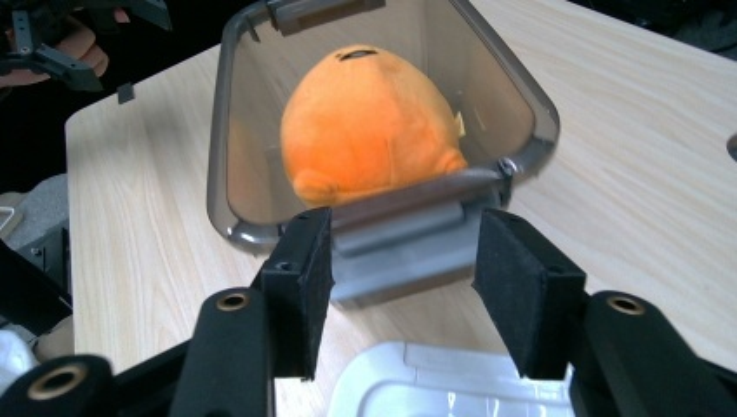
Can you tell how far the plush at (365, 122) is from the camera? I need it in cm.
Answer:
About 22.7 cm.
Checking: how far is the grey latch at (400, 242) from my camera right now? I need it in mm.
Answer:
The depth is 167 mm.
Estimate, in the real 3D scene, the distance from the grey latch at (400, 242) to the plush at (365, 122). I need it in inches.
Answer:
About 3.6 in apart.
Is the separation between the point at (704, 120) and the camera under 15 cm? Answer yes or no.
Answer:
no
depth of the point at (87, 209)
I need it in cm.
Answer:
Depth: 38.9 cm.
